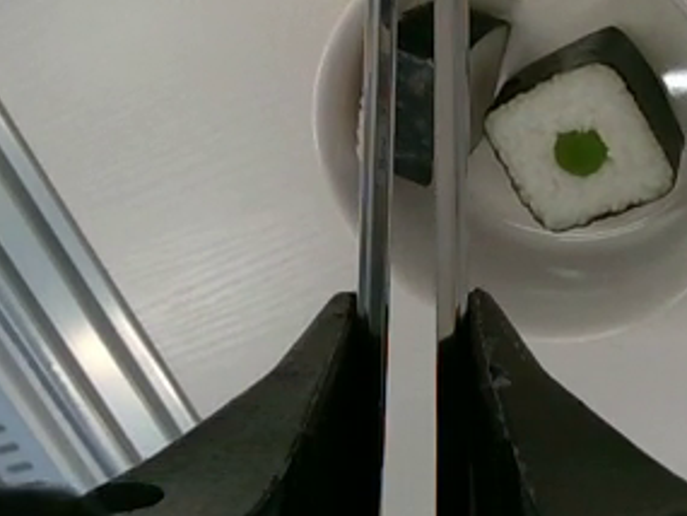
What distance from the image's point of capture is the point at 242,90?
0.314m

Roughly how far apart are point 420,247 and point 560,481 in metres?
0.181

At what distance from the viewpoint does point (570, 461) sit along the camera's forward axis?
0.082 metres

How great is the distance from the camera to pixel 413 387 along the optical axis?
0.346 metres

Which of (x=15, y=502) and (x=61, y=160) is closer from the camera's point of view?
(x=15, y=502)

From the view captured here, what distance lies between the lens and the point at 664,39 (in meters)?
0.228

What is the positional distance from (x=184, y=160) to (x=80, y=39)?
0.179ft

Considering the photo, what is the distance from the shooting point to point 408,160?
239mm

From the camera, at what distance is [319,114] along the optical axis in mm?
241

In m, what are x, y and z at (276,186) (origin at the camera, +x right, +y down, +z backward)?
(-0.023, -0.025, -0.328)

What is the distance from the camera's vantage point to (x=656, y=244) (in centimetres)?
23.6

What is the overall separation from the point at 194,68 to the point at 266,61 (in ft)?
0.093

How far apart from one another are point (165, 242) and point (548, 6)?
18.0 centimetres

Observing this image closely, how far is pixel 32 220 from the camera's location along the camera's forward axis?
0.384m

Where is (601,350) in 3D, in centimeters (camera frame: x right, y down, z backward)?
(8.5, 3.0, -30.7)

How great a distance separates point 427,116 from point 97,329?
0.216 metres

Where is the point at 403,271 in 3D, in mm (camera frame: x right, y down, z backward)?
(16, 3, -253)

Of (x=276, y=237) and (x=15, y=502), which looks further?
(x=276, y=237)

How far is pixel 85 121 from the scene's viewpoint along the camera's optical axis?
0.349 meters

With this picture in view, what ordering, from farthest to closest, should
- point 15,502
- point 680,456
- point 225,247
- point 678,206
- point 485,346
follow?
point 225,247 → point 680,456 → point 678,206 → point 485,346 → point 15,502

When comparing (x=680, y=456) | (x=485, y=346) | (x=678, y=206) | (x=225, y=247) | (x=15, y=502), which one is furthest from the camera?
(x=225, y=247)

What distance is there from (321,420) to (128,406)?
0.335 meters

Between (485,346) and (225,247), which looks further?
(225,247)
